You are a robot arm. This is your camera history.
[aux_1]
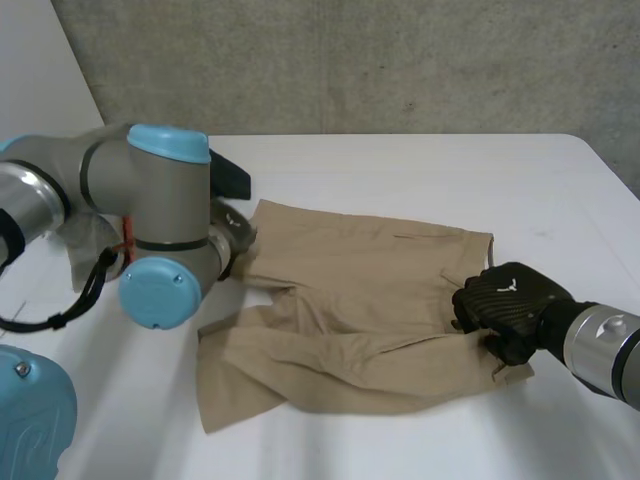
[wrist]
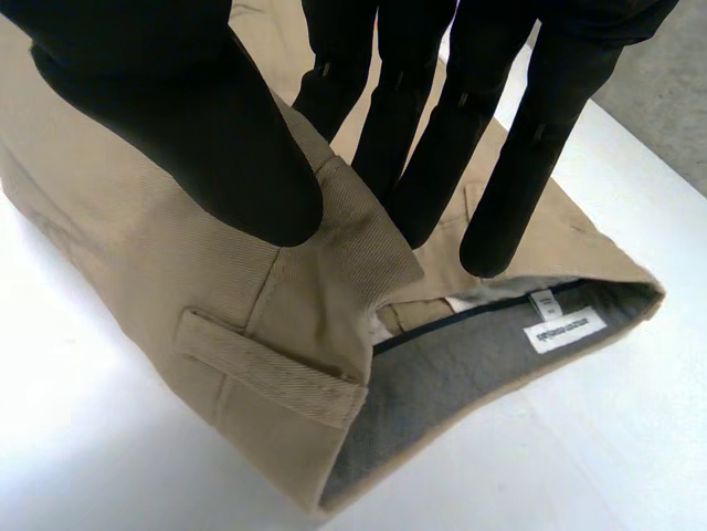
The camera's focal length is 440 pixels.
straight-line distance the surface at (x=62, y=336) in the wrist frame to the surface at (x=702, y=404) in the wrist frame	359 millimeters
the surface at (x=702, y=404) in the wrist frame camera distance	276 millimeters
